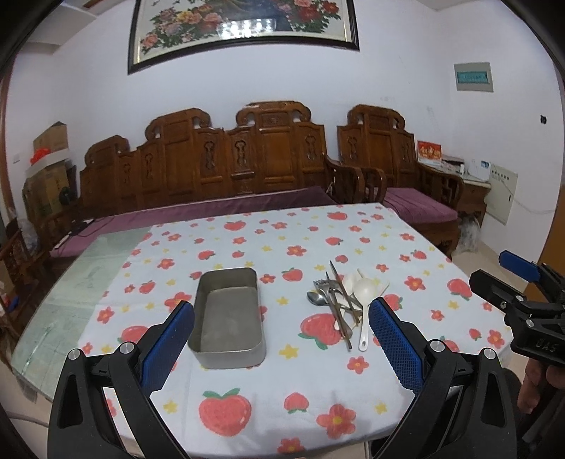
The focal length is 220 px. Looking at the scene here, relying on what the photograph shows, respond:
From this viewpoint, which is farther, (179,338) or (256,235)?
(256,235)

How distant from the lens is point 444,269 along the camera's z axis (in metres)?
0.48

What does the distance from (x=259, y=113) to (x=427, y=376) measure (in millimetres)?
1569

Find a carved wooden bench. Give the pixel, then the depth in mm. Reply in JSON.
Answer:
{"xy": [226, 170], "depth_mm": 1404}

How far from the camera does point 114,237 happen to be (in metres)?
0.76

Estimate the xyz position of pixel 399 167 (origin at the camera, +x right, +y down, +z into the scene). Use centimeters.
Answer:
(94.1, -58.1, 148.3)

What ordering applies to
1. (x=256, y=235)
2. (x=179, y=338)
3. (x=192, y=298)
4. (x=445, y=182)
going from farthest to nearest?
(x=445, y=182) > (x=256, y=235) > (x=192, y=298) > (x=179, y=338)

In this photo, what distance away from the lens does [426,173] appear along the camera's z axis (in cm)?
135.9

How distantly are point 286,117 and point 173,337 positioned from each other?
1.54 metres

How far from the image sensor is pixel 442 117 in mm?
1366

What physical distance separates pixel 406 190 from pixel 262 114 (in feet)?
3.91

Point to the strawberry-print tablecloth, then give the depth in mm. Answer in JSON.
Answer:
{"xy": [283, 388], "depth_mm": 273}

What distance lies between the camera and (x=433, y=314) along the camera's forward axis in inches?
14.13

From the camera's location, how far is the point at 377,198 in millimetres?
1009

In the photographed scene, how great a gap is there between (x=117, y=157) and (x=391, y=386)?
6.551 ft

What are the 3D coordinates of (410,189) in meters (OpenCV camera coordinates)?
(1.011, -0.399, 1.459)

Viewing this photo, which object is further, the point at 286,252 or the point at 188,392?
the point at 286,252

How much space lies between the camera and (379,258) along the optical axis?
0.55 metres

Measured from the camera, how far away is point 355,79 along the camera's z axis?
1245mm

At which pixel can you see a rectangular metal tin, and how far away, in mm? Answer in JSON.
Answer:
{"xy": [228, 314], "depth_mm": 411}
